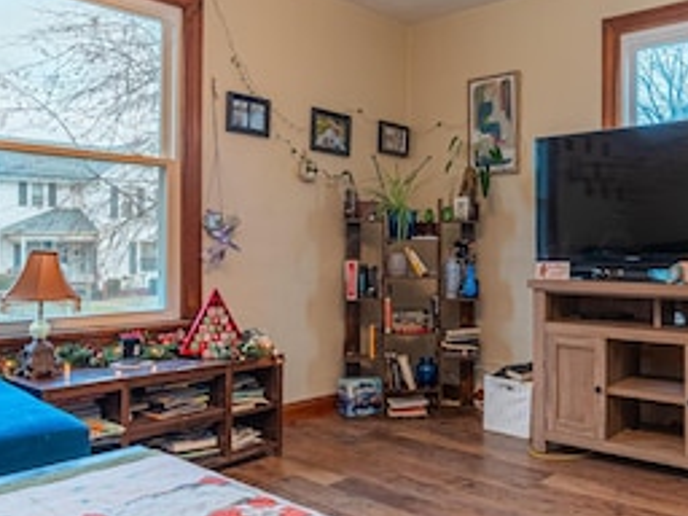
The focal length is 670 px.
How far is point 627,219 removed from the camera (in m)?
3.07

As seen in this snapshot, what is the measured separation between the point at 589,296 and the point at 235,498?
2.45 metres

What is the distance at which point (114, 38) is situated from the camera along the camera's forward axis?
342 centimetres

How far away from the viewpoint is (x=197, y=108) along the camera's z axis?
3600mm

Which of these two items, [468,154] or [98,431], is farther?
[468,154]

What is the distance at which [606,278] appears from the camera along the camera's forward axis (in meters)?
3.17

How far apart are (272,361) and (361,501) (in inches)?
37.0

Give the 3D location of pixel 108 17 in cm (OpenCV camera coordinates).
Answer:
(-105, -113, 341)

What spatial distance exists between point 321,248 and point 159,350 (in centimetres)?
122

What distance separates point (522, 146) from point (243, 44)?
1679 millimetres

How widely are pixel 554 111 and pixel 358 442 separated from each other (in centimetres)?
216

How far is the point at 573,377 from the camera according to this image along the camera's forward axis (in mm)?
3076

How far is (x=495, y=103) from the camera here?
13.3ft

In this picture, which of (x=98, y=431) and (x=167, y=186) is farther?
(x=167, y=186)

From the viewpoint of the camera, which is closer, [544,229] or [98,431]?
[98,431]

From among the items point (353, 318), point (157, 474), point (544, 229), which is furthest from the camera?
point (353, 318)

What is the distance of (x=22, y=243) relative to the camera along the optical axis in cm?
318

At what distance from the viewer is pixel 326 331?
4.15 metres

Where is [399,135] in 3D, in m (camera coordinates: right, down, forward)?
(0.41, -0.82, 4.50)

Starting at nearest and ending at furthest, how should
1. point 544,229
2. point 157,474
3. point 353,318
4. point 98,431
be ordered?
point 157,474
point 98,431
point 544,229
point 353,318

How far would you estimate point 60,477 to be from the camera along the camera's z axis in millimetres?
1586

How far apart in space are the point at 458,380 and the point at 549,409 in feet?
3.36

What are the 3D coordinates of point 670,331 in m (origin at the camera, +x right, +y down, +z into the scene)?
(1.46, 0.33, 2.76)
